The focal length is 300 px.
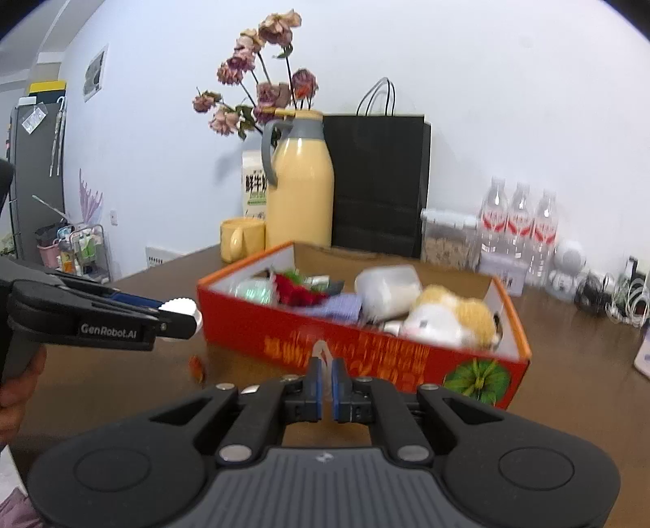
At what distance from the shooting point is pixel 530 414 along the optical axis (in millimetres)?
231

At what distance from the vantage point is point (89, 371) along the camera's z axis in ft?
0.820

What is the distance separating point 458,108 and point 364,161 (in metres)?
0.272

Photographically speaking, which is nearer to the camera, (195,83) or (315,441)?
(315,441)

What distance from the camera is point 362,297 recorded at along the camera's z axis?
390 millimetres

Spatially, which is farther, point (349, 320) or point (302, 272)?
point (302, 272)

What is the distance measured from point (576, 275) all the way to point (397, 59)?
0.669 meters

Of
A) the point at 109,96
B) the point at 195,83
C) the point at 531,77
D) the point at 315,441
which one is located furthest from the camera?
the point at 109,96

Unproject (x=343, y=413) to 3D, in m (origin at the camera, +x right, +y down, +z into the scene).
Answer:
(0.006, 0.039, 0.092)

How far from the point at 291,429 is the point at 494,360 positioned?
171 millimetres

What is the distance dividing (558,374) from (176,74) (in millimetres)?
1457

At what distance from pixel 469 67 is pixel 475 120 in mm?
142

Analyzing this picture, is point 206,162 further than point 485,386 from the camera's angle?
Yes

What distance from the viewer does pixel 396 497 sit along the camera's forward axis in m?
0.043

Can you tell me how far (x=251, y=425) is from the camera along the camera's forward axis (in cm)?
6.8

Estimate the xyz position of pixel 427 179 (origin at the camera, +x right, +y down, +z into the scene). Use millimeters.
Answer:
(224, -251, 611)

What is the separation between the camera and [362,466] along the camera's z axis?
52mm

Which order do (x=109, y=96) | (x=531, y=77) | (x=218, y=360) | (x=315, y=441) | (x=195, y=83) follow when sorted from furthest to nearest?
(x=109, y=96) > (x=195, y=83) > (x=531, y=77) > (x=218, y=360) > (x=315, y=441)

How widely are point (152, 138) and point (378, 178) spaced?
1.066m

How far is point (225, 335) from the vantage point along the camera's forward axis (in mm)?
310

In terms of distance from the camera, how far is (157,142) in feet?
3.388

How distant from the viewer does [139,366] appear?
0.275 meters

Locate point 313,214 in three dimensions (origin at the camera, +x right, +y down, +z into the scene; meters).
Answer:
(-0.024, -0.153, 0.573)
